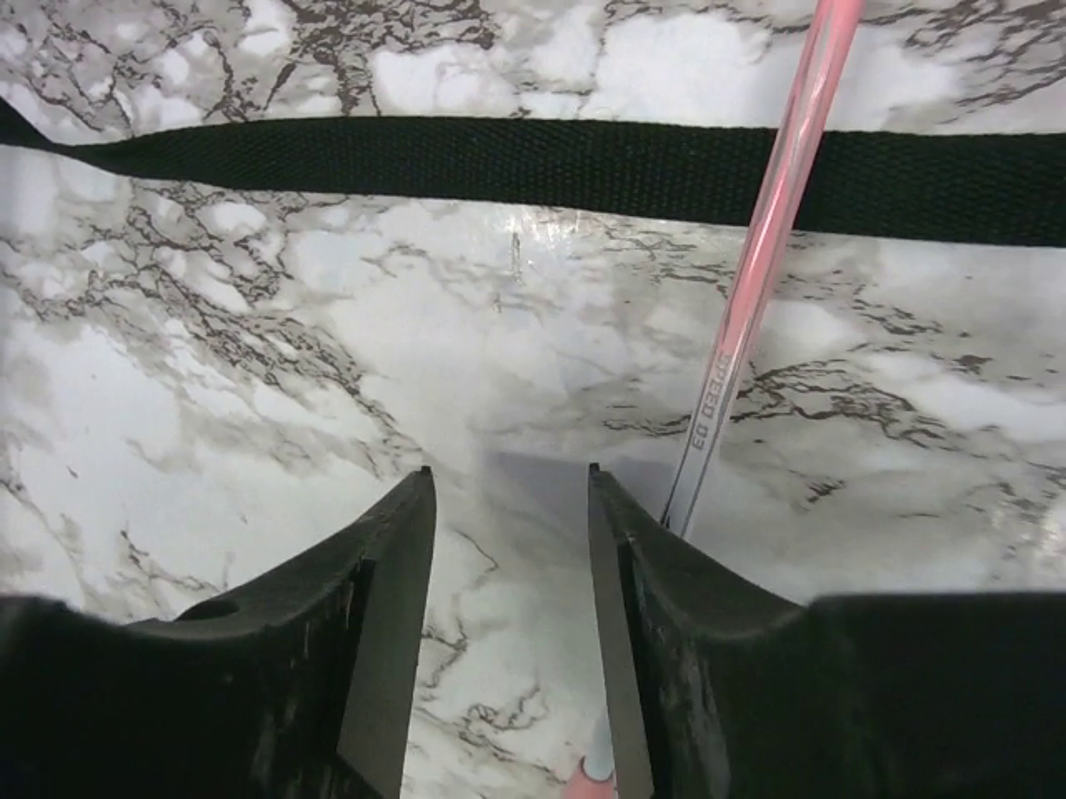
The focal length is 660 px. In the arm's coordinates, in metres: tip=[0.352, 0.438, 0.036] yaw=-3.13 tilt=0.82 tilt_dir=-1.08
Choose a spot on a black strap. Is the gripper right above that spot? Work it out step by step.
Black strap: pixel (983, 190)
Going straight down, the gripper lands at: (538, 473)
Gap right in the picture ≈ 0.088 m
Gap up in the picture ≈ 0.061 m
Picture right, in the arm's axes = (cos(yaw), sin(yaw)) = (cos(-3.13), sin(-3.13)) = (-1.000, -0.012)
Picture up, in the arm's axes = (-sin(yaw), cos(yaw)) = (0.012, -1.000)
Move = gap right × picture right + gap up × picture up = 0.088 × (-1.000, -0.012) + 0.061 × (0.012, -1.000) = (-0.087, -0.062) m
Goal = tip + move = (0.352, 0.438) + (-0.087, -0.062) = (0.265, 0.376) m
Distance to move = √((-0.087)² + (-0.062)²) = 0.107 m
Lined up (within 0.02 m)? 0.107 ≥ 0.02, so no
